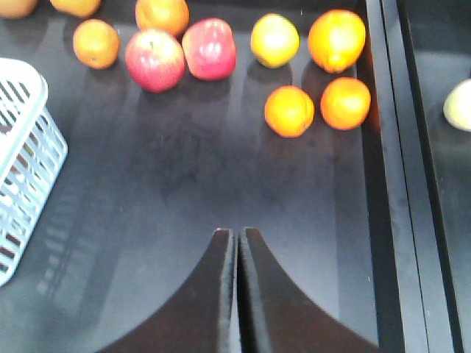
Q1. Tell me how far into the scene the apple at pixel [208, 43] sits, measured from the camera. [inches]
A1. Close to 22.1 in.

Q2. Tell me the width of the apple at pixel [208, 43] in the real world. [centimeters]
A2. Around 8.0 cm across.

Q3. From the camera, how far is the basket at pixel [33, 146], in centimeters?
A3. 45.2 cm or so.

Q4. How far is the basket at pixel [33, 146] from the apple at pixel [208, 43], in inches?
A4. I get 11.3 in.

